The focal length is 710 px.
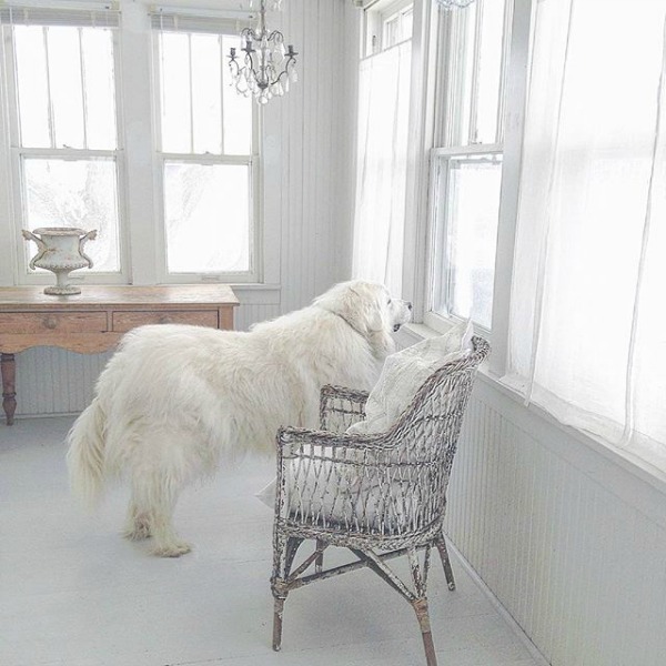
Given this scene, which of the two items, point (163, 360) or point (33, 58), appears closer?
point (163, 360)

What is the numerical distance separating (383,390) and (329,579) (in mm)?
775

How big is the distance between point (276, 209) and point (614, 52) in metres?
2.83

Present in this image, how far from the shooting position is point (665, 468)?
1.51 m

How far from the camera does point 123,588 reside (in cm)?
243

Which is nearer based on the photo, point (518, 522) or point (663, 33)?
point (663, 33)

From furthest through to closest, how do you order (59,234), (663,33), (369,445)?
(59,234) > (369,445) > (663,33)

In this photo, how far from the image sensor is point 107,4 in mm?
3848

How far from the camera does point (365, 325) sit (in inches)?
107

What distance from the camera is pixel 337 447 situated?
1983 mm

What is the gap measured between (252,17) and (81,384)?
2.34 meters

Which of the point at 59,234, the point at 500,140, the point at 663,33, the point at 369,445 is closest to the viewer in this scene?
the point at 663,33

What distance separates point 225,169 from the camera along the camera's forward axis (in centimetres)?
427

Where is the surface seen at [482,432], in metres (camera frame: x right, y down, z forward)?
(0.51, 0.34, 2.43)

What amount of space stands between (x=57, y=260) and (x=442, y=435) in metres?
2.41

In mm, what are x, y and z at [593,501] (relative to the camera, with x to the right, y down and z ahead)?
(646, 417, 1772)

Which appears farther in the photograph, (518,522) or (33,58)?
(33,58)

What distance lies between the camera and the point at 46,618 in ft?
7.38

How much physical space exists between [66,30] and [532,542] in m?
3.54

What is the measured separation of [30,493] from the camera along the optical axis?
3195mm

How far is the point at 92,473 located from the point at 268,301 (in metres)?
1.96

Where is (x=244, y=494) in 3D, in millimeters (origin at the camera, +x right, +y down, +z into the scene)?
(-399, 730, 3230)

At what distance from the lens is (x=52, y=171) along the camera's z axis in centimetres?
405
